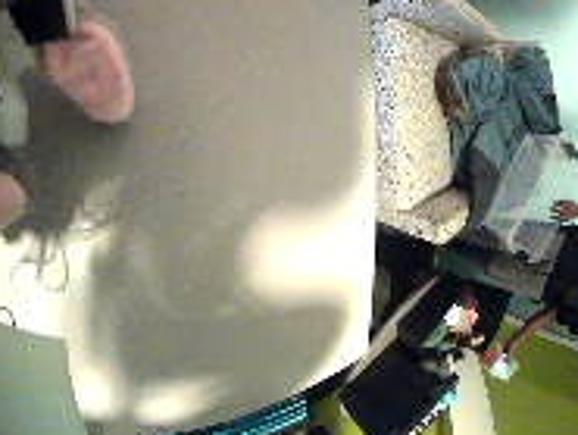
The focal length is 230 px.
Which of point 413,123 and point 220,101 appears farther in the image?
point 413,123

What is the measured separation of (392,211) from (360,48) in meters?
0.72

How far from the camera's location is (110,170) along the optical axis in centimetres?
11.4

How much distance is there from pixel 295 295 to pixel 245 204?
0.305 ft

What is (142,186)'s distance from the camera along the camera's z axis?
125mm

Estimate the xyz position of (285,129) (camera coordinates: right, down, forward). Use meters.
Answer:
(-0.003, -0.059, 0.152)

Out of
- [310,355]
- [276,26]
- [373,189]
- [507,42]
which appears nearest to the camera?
[276,26]

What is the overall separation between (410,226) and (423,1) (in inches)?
28.21

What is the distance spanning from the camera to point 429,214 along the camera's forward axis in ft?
2.32

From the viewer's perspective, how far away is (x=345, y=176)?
18.6cm

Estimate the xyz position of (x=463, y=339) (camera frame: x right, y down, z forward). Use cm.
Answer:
(69.9, 54.9, 78.0)

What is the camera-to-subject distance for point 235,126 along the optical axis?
137mm

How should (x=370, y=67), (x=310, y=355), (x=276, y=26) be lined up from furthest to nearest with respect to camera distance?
1. (x=310, y=355)
2. (x=370, y=67)
3. (x=276, y=26)

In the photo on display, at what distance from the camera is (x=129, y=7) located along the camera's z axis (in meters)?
0.08

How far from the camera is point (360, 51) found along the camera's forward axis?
156 mm

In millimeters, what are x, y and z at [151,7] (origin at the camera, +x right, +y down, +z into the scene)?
(-85, -114, 90)

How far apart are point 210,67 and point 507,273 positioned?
185.2 cm

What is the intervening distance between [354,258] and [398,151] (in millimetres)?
589

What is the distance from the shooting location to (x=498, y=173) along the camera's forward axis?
686mm

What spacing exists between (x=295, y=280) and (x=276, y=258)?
29 millimetres

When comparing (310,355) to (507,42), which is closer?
(310,355)

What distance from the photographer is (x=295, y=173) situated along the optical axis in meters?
0.17

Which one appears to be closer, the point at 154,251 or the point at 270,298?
the point at 154,251
